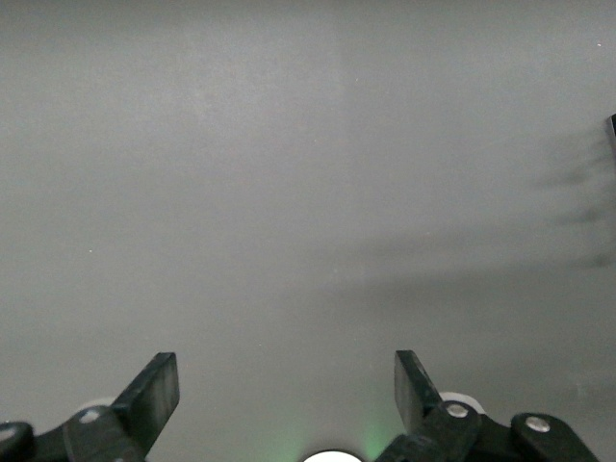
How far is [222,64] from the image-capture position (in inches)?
21.34

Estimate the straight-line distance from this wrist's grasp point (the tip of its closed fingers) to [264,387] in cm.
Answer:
53.7

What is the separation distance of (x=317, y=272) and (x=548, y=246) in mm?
374

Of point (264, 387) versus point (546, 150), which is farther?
point (264, 387)

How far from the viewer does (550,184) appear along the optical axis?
1.882ft

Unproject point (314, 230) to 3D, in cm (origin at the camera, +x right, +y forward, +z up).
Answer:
(0.5, 59.4, 0.7)

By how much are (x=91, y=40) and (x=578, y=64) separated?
70.8cm

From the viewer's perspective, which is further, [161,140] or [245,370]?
[245,370]

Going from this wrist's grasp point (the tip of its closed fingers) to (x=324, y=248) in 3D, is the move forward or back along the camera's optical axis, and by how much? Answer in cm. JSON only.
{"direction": "forward", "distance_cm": 43.6}

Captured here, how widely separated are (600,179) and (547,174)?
0.083 m

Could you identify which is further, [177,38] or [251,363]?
[251,363]

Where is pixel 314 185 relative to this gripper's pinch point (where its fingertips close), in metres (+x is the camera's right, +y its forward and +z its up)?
(0.015, 0.414, 0.139)

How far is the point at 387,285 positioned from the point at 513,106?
1.086 feet

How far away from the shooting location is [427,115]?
55.4cm

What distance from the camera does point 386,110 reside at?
55.3cm

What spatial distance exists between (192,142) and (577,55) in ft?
1.891

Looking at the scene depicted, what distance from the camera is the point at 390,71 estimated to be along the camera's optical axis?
542 mm

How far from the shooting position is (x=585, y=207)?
580 mm

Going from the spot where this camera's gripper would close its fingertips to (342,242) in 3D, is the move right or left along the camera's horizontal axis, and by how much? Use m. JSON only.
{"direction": "right", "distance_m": 0.060}

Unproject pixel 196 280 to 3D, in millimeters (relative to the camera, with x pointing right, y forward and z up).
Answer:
(-188, 614, -75)

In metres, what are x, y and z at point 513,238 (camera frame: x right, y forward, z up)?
(0.323, 0.592, -0.005)

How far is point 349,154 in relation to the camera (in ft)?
1.862

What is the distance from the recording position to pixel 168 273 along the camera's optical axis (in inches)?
24.11

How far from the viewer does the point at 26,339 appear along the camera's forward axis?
25.22 inches

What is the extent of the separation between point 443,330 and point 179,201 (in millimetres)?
482
